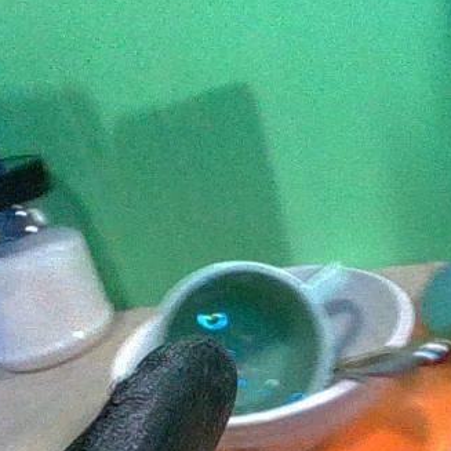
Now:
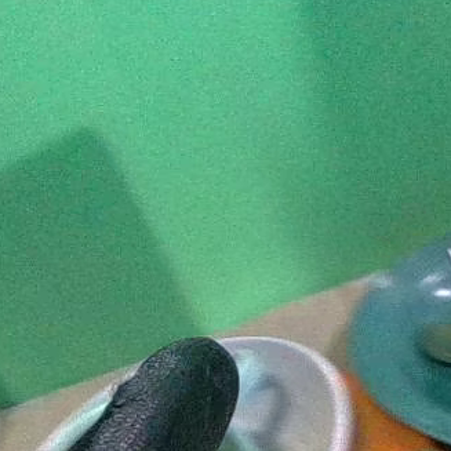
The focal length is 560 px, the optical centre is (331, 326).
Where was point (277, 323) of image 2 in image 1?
hidden
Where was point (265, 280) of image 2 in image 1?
[360, 243]
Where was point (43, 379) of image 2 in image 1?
[155, 291]
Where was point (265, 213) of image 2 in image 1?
[373, 182]
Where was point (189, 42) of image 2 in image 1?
[341, 21]
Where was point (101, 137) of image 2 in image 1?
[251, 90]
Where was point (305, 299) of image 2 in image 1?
[392, 269]
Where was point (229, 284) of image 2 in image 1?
[328, 241]
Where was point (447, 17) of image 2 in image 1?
out of view
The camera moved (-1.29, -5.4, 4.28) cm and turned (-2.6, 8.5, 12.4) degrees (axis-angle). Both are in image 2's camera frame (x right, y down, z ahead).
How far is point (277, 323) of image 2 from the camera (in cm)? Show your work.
Same point in image 1: hidden, so can't triangulate
Depth by eye ≈ 43.3 cm
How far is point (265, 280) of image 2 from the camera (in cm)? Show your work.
Same point in image 1: (360, 243)
Lens distortion: small
Corrected for the turn = (360, 243) rotated by (2.6, -8.5, -12.4) degrees = (256, 221)
Parallax in y = 221 − 280 = -59 px
Pixels from centre = 221 − 326 = -105 px
Depth = (focal length × move down − pixels from centre × move ahead) ÷ parallax = (560 × (-5.4) − (-105) × 4.28) ÷ (-59) = (-3024 − (-449.4)) ÷ (-59) = -2574.6 ÷ (-59) = 43.6 cm
